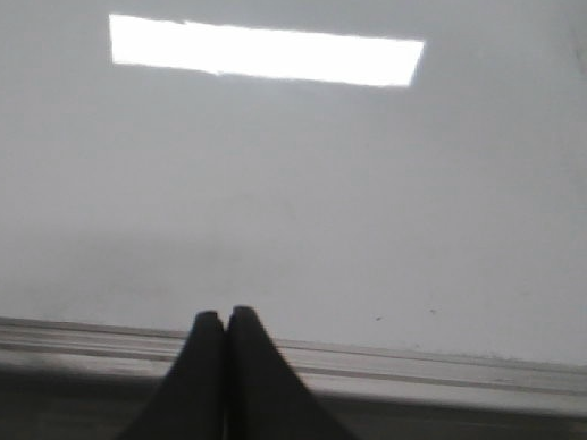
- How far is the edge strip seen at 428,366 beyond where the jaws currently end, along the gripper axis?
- around 0.075 meters
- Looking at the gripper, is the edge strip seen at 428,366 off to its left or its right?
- right
